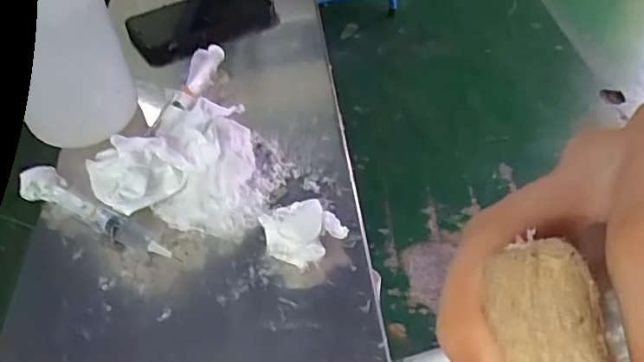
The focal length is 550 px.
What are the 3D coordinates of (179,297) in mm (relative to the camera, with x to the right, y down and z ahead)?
(-92, 75, 354)

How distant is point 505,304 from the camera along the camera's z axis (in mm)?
106

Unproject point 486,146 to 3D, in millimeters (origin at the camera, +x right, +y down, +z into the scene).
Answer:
(454, -94, 1514)

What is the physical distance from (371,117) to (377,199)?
1.064 ft

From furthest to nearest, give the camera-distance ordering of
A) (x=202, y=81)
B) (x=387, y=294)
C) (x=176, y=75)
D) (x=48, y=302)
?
(x=387, y=294) > (x=176, y=75) > (x=202, y=81) > (x=48, y=302)

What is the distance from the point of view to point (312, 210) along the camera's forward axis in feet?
1.171

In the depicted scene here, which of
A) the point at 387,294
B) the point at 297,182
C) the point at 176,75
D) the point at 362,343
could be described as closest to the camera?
the point at 362,343

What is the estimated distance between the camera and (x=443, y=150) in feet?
4.875

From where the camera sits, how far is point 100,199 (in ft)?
1.283

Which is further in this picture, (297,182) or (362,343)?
(297,182)

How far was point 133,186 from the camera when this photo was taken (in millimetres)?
389

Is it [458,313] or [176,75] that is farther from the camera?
[176,75]

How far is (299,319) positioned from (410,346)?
0.836m

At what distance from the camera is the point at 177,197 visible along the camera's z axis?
0.403 metres

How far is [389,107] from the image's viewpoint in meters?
1.625

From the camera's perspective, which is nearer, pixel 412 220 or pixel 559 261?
pixel 559 261

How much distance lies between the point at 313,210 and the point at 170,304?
0.110 meters

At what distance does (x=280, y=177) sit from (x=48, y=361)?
0.196 metres

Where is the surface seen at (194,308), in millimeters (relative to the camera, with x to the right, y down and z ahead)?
(-81, 81, 349)

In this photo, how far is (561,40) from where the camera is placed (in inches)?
73.30

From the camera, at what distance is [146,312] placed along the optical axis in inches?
13.73

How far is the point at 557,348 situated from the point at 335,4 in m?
1.877

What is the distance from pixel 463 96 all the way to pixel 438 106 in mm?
99
